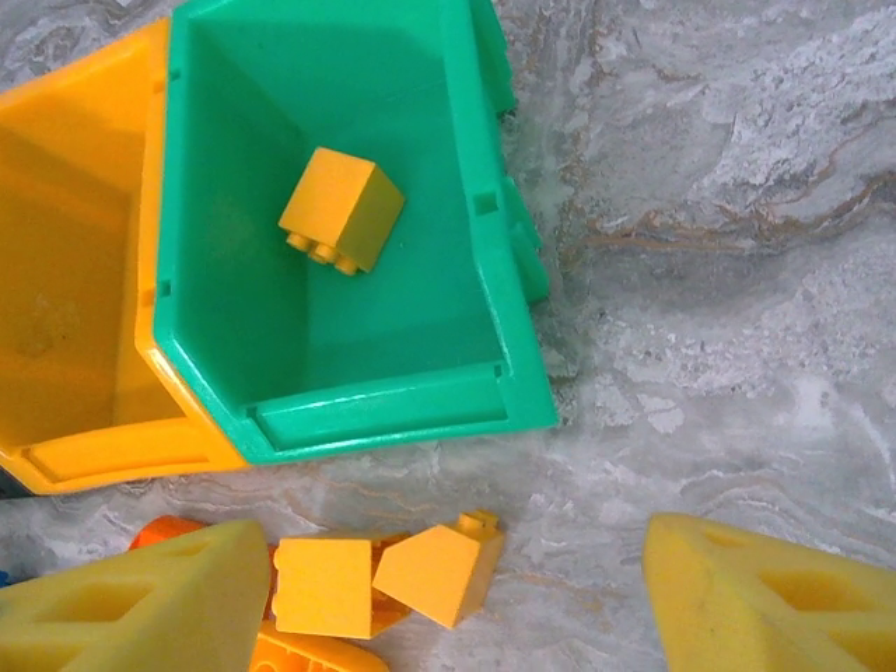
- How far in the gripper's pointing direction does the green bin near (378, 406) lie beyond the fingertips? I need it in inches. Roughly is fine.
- About 4 in along the axis.
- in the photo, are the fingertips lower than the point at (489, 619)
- No.
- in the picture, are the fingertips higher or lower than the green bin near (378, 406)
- In the picture, the fingertips appear lower than the green bin near (378, 406).
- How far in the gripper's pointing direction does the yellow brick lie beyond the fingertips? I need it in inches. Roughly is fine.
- About 6 in along the axis.
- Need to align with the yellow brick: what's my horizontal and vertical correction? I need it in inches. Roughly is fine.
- 2 in left and 1 in up to line up with the yellow brick.
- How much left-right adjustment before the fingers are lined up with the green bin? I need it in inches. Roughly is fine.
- I'd say 1 in left.
